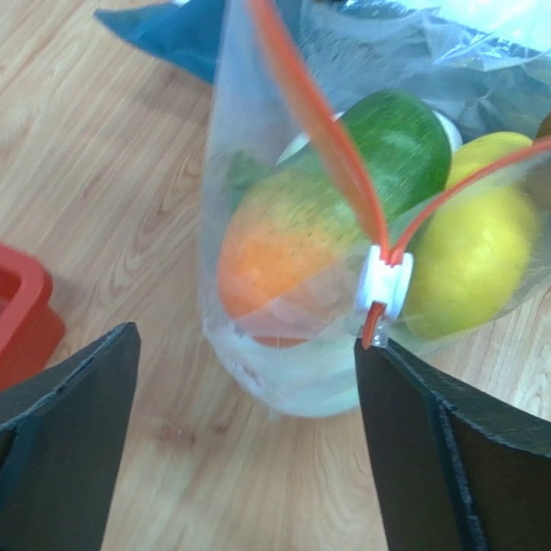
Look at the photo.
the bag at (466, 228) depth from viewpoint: 0.188 m
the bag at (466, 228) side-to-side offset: Right 0.082 m
